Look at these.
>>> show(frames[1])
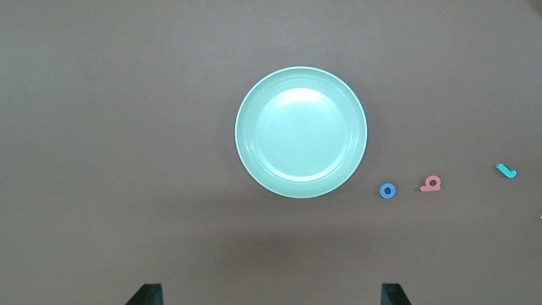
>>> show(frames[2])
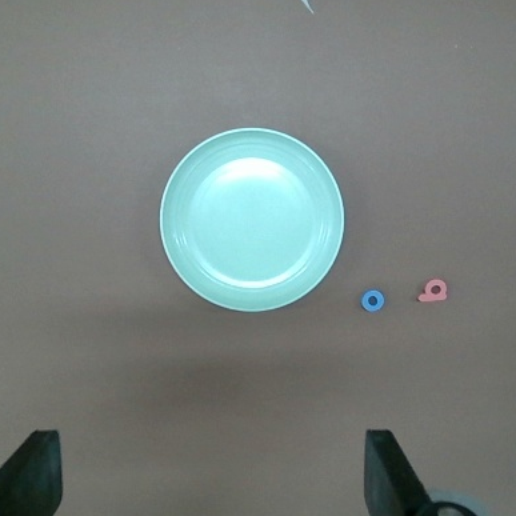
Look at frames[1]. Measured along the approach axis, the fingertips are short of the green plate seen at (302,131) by 41.6 cm.
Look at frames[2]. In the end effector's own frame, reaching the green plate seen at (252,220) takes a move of 1.6 cm to the right, 5.4 cm up and 41.6 cm forward.
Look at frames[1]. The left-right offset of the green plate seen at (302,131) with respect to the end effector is 1.9 cm to the right.
